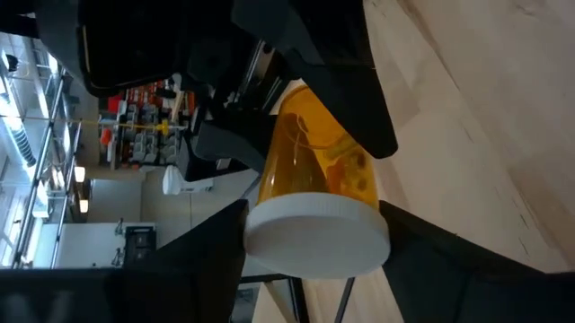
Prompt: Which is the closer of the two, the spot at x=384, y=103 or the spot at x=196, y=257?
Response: the spot at x=196, y=257

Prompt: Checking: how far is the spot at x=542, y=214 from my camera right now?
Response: 24.0 cm

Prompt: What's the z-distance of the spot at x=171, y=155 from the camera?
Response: 381.0 cm

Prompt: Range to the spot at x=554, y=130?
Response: 23.8 cm

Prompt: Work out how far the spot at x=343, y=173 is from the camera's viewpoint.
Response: 9.2 cm

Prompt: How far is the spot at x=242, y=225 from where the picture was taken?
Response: 9.1 cm

